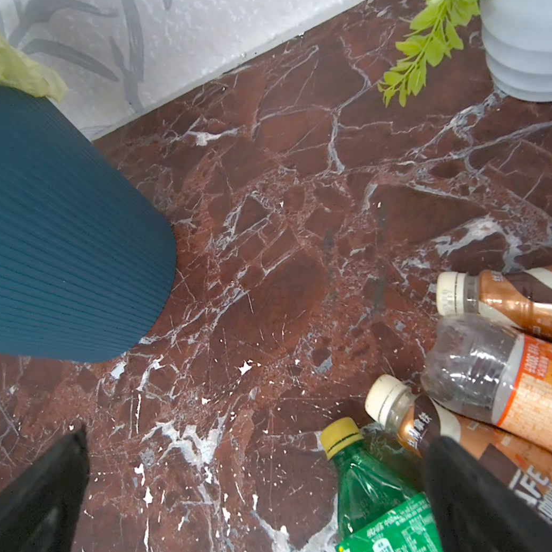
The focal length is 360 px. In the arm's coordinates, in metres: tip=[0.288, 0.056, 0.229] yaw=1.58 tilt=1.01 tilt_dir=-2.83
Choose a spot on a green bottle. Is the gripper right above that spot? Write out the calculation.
Green bottle: at (373, 494)
Where the gripper would land: (376, 447)
Error right in the picture ≈ -0.002 m
Error up in the picture ≈ -0.026 m
Picture right, in the arm's axes = (cos(yaw), sin(yaw)) = (cos(1.58), sin(1.58)) = (-0.009, 1.000)
Picture up, in the arm's axes = (-sin(yaw), cos(yaw)) = (-1.000, -0.009)
Move = error right × picture right + error up × picture up = -0.002 × (-0.009, 1.000) + (-0.026) × (-1.000, -0.009) = (0.026, -0.002) m
Goal = tip + move = (0.288, 0.056) + (0.026, -0.002) = (0.314, 0.054) m
Length of the move = √(0.026² + (-0.002)²) = 0.026 m
Lined up (within 0.02 m)? 0.026 ≥ 0.02, so no
